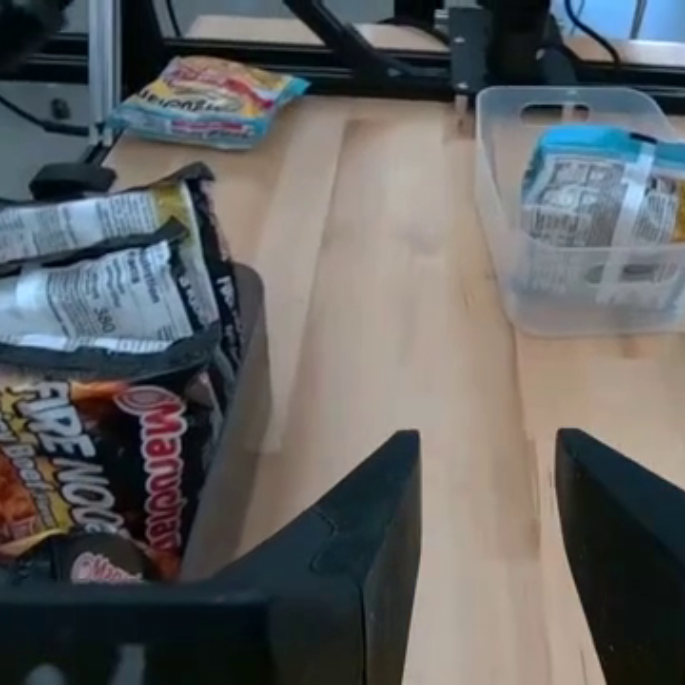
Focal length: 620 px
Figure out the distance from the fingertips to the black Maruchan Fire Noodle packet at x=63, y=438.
approx. 0.185 m
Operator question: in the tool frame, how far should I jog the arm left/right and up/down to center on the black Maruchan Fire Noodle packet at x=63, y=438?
left: 0.146 m; down: 0.053 m
